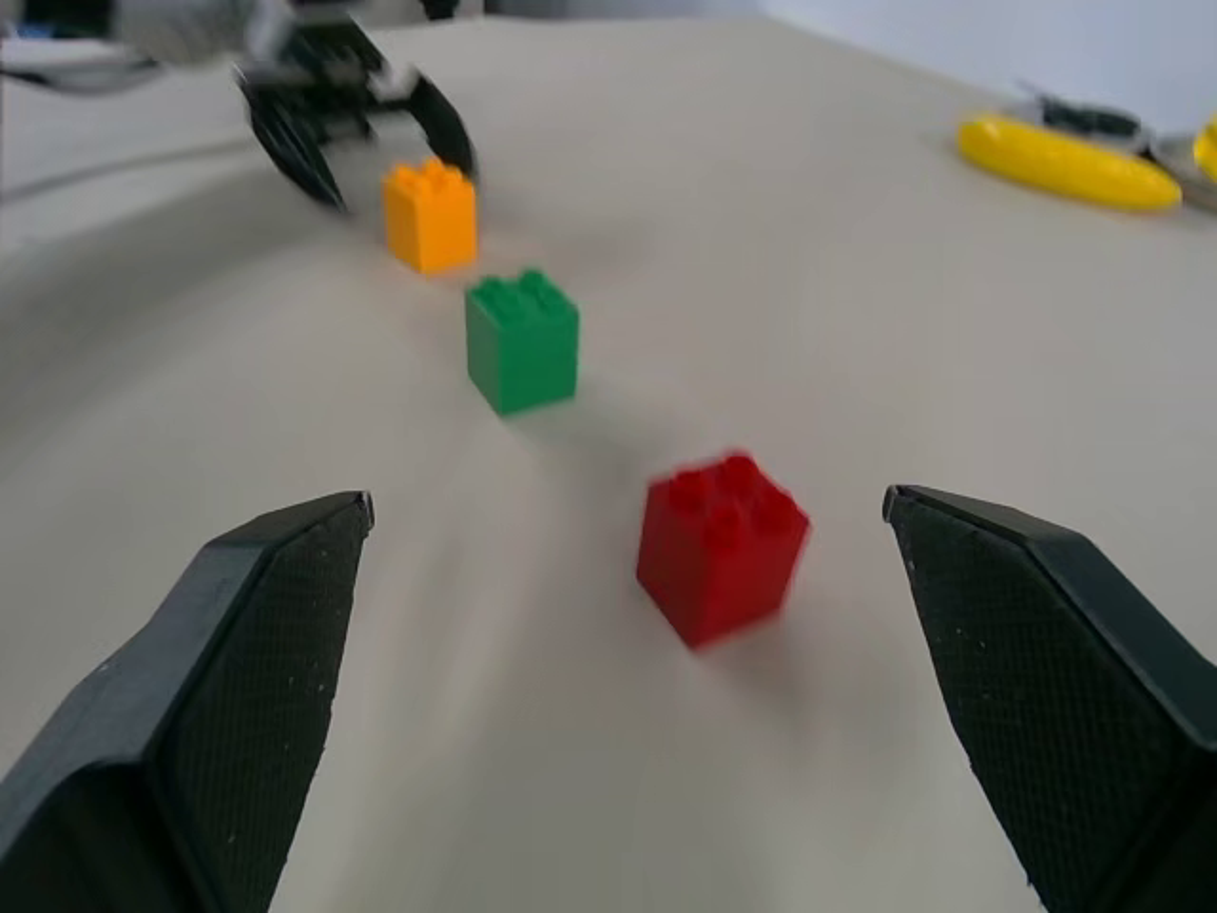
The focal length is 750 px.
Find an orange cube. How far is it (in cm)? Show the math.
Position in the image: (428, 200)
Endpoints: (427, 162), (433, 273)
Size in the image = √((433 − 427)² + (273 − 162)²) = 111 px
Physical size ≈ 4.8 cm
Depth = focal length × physical size ÷ size in the image = 750 × 4.8 ÷ 111 = 32.4 cm
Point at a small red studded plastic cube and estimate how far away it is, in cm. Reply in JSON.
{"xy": [725, 533], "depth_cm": 18.3}
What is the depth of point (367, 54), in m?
0.369
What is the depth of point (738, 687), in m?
0.197
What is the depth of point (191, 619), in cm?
6.5
